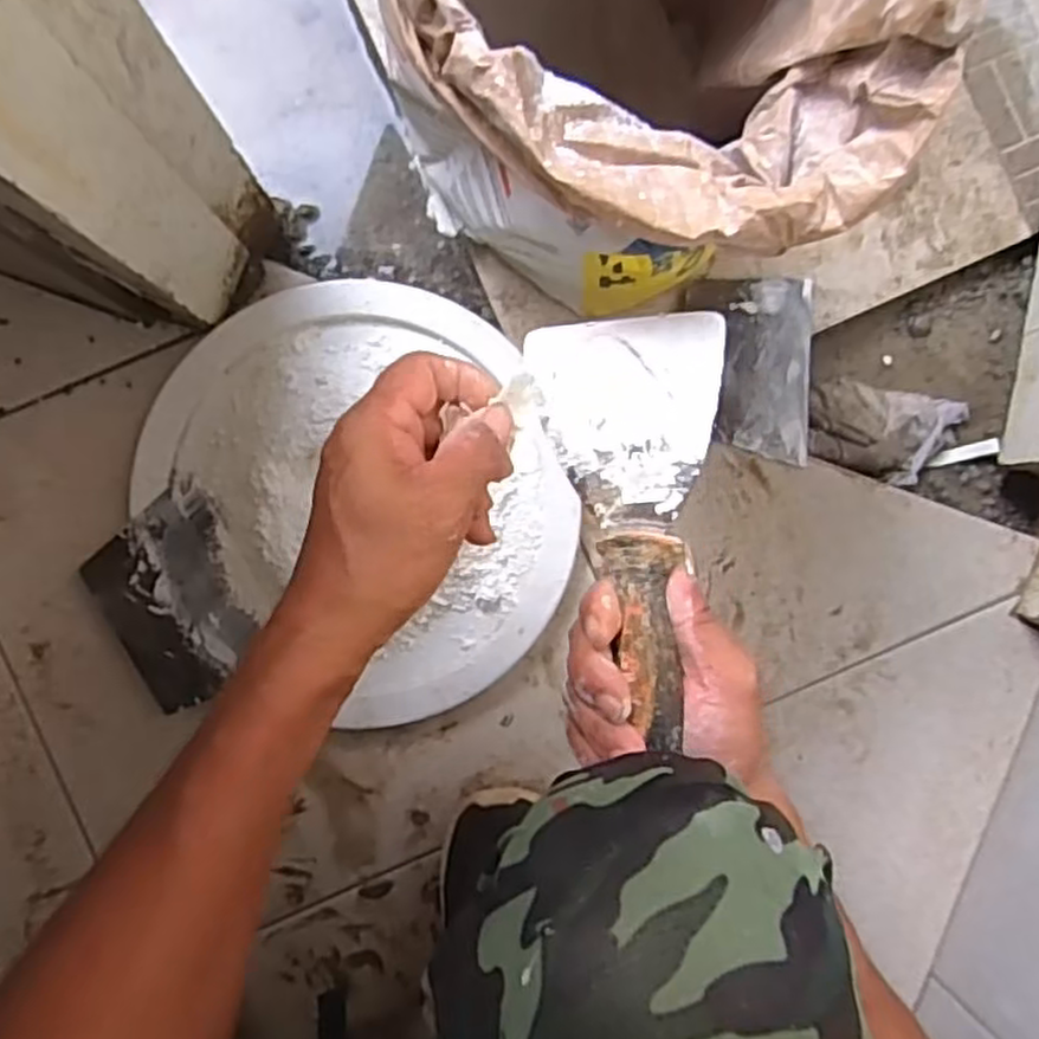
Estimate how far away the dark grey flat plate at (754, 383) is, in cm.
63.5
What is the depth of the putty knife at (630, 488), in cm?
39.4
